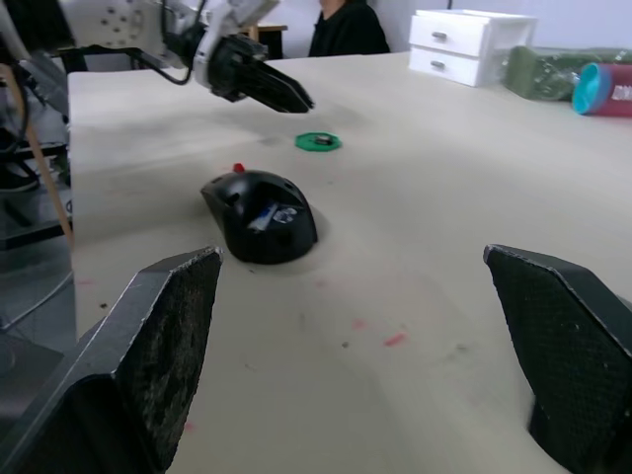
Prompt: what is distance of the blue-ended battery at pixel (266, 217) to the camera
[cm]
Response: About 24.2 centimetres.

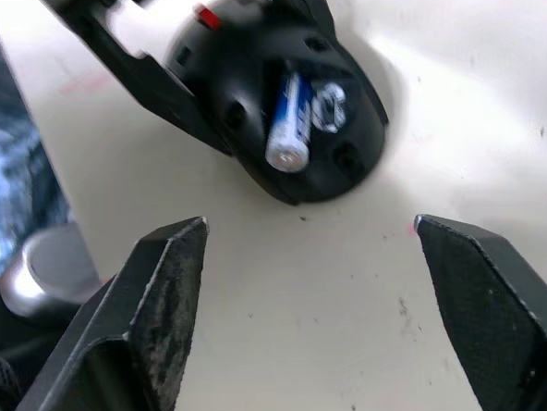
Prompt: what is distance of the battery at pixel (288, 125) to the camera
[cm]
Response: About 12.6 centimetres.

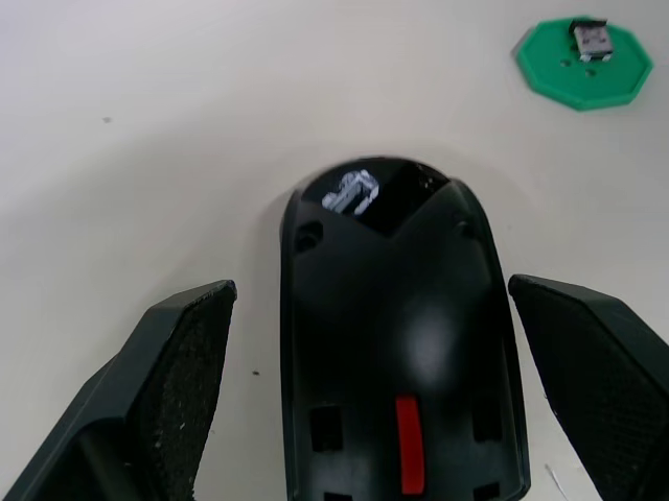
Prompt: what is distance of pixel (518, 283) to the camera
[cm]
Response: About 10.7 centimetres.

